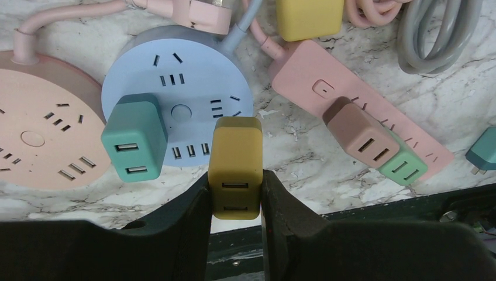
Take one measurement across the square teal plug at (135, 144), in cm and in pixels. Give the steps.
True size ≈ 5.8 cm
Opposite edges: (124, 96), (144, 180)
Size in pixels = √((144 - 124)² + (180 - 96)²) = 86 px
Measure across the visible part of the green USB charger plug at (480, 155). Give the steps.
True size ≈ 4.4 cm
Opposite edges: (480, 135), (480, 172)
Size in pixels = 172 - 135 = 37 px
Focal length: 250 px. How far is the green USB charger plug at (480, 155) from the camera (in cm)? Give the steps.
Depth = focal length · true size / size in pixels = 250 · 4.4 / 37 = 29.7 cm
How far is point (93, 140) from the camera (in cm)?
19.0
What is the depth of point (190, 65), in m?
0.166
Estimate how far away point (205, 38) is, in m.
0.165
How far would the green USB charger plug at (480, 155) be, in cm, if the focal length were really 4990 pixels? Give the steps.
Depth = focal length · true size / size in pixels = 4990 · 4.4 / 37 = 593.4 cm
